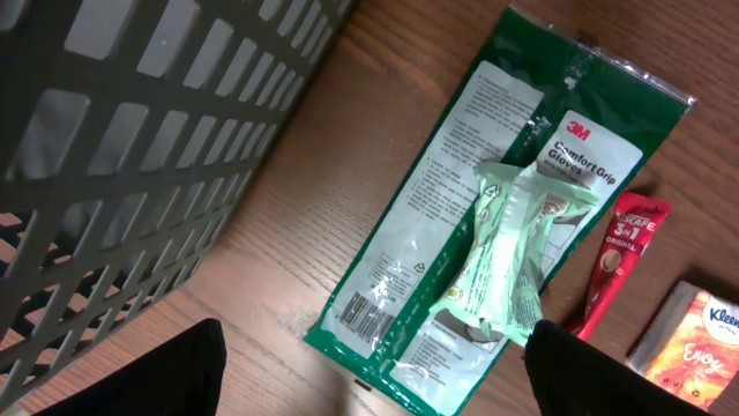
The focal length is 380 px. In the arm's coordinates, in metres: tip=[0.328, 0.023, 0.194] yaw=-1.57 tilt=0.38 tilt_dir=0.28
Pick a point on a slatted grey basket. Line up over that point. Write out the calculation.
Slatted grey basket: at (152, 84)
Going straight down, the gripper lands at: (398, 230)
Gap right in the image ≈ -0.069 m
Gap up in the image ≈ 0.069 m
Image right, in the arm's axes = (cos(yaw), sin(yaw)) = (cos(-1.57), sin(-1.57)) = (0.001, -1.000)
Image up, in the arm's axes = (-sin(yaw), cos(yaw)) = (1.000, 0.001)
Move = gap right * image right + gap up * image up = -0.069 * (0.001, -1.000) + 0.069 * (1.000, 0.001) = (0.069, 0.069) m
New position = tip + move = (0.328, 0.023) + (0.069, 0.069) = (0.397, 0.092) m
Length of the move = sqrt(0.069^2 + 0.069^2) = 0.098 m
Already lined up (within 0.02 m)? 0.098 >= 0.02, so no
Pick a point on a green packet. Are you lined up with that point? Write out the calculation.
Green packet: at (491, 299)
Going straight down, the gripper lands at: (398, 230)
Gap right in the image ≈ 0.063 m
Gap up in the image ≈ -0.039 m
Image right, in the arm's axes = (cos(yaw), sin(yaw)) = (cos(-1.57), sin(-1.57)) = (0.001, -1.000)
Image up, in the arm's axes = (-sin(yaw), cos(yaw)) = (1.000, 0.001)
Move = gap right * image right + gap up * image up = 0.063 * (0.001, -1.000) + (-0.039) * (1.000, 0.001) = (-0.039, -0.063) m
New position = tip + move = (0.328, 0.023) + (-0.039, -0.063) = (0.289, -0.040) m
Length of the move = sqrt((-0.039)^2 + (-0.063)^2) = 0.074 m
Lined up (within 0.02 m)? 0.074 >= 0.02, so no
